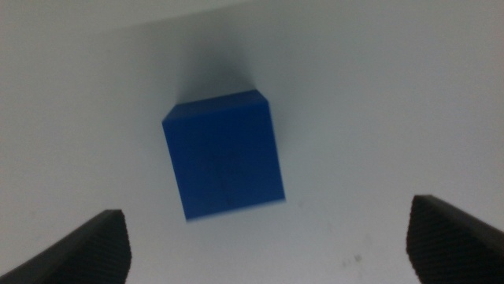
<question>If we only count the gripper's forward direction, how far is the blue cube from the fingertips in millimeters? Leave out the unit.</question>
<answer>56</answer>
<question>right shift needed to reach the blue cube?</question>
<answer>no</answer>
